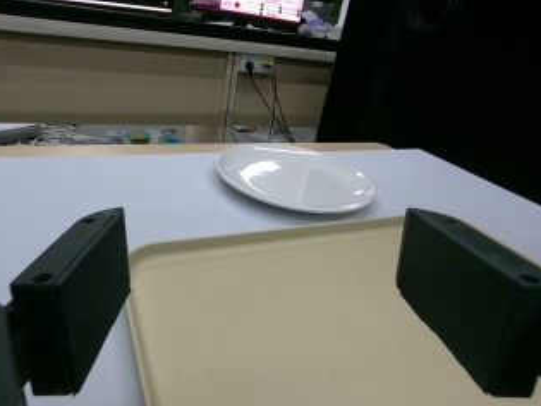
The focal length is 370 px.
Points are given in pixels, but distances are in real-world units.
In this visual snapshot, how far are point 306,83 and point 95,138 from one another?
3.905 feet

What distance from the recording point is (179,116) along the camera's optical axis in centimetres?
157.9

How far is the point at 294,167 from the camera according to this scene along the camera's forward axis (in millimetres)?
531

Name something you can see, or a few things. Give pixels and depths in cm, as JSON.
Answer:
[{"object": "white plate", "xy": [294, 178], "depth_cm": 49.9}, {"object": "cream tray", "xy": [153, 255], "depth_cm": 29.7}]

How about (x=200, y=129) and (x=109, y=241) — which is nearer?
(x=109, y=241)

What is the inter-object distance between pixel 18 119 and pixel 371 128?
1359 mm

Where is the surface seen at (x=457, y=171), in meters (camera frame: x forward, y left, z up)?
(0.656, -0.311, 0.053)

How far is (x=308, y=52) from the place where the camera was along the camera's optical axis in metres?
1.731

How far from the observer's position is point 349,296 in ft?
0.997

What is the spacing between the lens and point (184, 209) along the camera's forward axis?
1.257ft

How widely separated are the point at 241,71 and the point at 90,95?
0.670 metres

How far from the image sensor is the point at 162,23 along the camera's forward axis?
129.9 cm

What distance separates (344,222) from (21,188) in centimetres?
33.2

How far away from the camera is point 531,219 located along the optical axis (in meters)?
0.519

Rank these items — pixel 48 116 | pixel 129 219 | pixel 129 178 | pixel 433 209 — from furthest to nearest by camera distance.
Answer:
pixel 48 116 > pixel 433 209 > pixel 129 178 > pixel 129 219

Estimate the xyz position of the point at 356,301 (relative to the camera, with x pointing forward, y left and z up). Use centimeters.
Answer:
(30.0, -6.6, -7.7)

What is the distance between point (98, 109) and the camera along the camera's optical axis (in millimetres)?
1397

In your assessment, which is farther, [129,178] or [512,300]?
[129,178]
